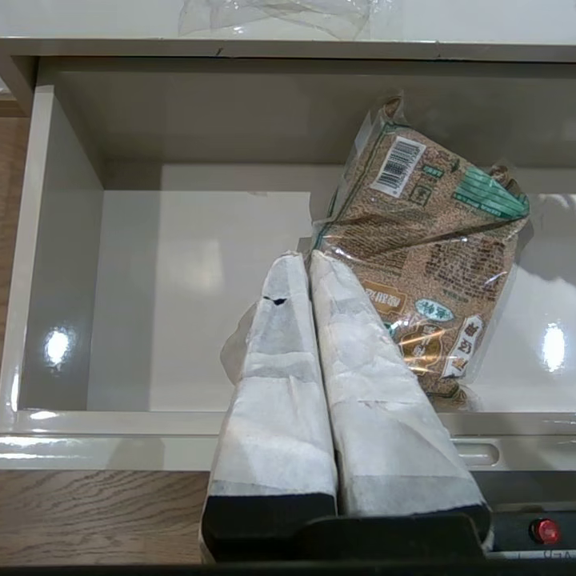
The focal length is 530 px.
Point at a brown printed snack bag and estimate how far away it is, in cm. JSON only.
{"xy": [425, 221], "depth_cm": 50.6}
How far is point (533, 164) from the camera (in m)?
0.571
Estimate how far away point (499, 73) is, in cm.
40.8
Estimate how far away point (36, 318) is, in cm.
39.9
